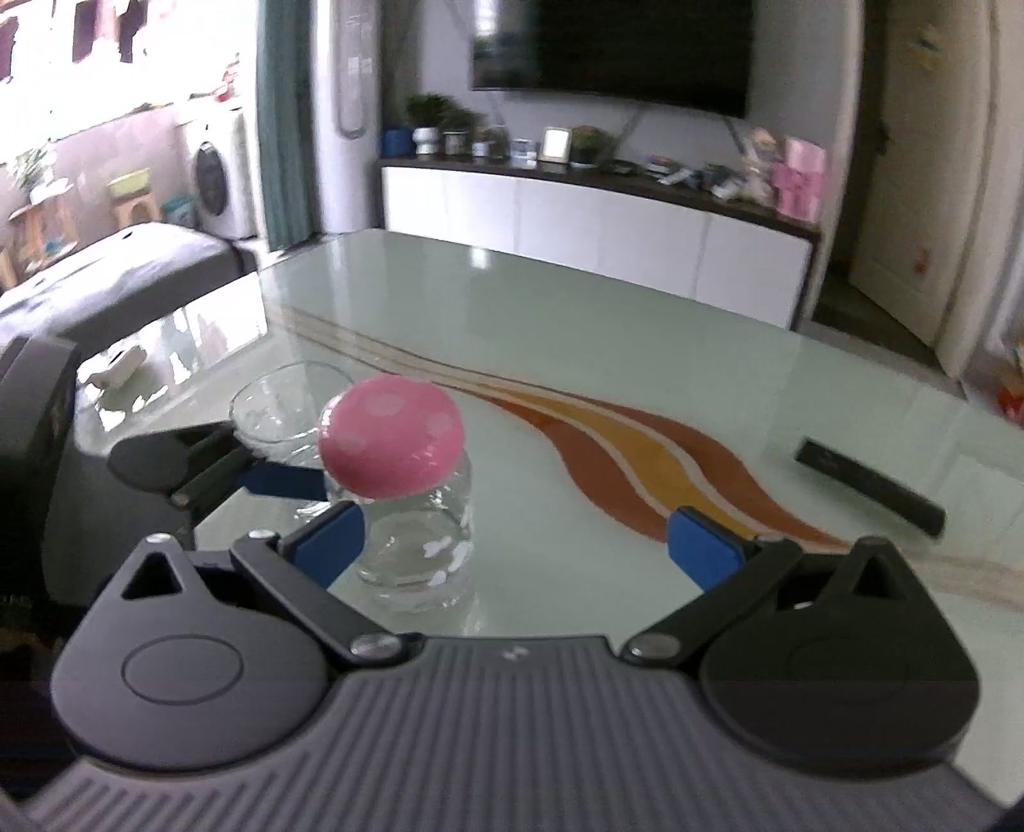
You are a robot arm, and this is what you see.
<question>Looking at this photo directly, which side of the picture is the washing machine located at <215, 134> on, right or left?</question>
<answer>Left.</answer>
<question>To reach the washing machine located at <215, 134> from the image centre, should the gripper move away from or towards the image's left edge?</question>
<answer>Towards.</answer>
